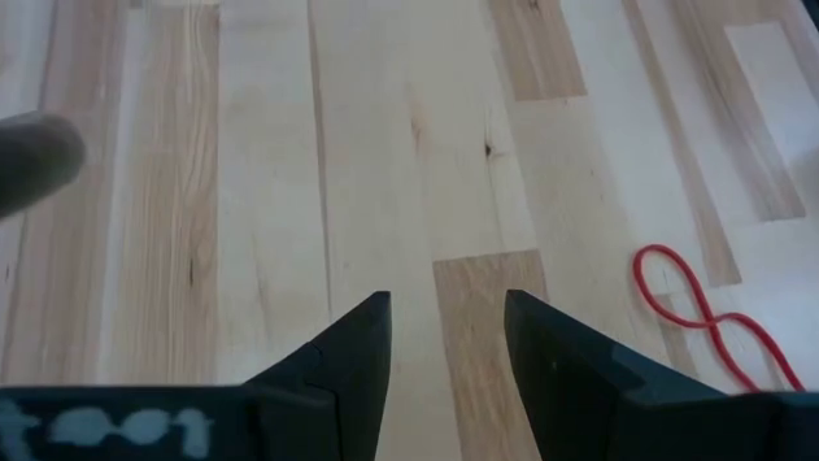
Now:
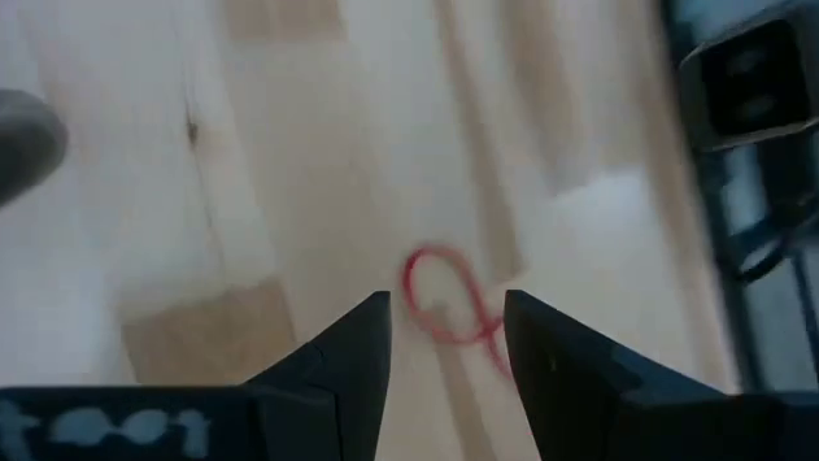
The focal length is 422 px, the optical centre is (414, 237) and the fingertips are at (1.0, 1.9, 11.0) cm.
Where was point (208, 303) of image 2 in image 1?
[489, 258]
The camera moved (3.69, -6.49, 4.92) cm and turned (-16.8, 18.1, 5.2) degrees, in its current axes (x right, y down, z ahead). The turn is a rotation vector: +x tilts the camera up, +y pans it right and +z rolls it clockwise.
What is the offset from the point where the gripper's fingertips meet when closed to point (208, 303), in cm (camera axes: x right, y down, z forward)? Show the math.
Match in image 1: (489, 258)
Lens distortion: small
With the camera's turn undone = (489, 258) rotated by (16.8, -18.1, -5.2) degrees = (350, 131)
Shift in y = 131 − 303 = -172 px
Pixels from centre = 131 − 237 = -106 px
Depth = (focal length × move down − pixels from centre × move ahead) ÷ shift = (422 × (-6.49) − (-106) × 4.92) ÷ (-172) = (-2738.78 − (-521.52)) ÷ (-172) = -2217.26 ÷ (-172) = 12.9 cm
Right of the camera = (x − centre x) × depth ÷ focal length = (208 − 414) × 12.9 ÷ 422 = -6.3 cm
Down from the camera = (y − centre y) × depth ÷ focal length = (303 − 237) × 12.9 ÷ 422 = 2.0 cm
Offset = (right, down, depth) − fingertips = (-6.3, 2.0, 12.9) − (1.0, 1.9, 11.0) = (-7.3, 0.1, 1.9) cm
Between the fingers? no
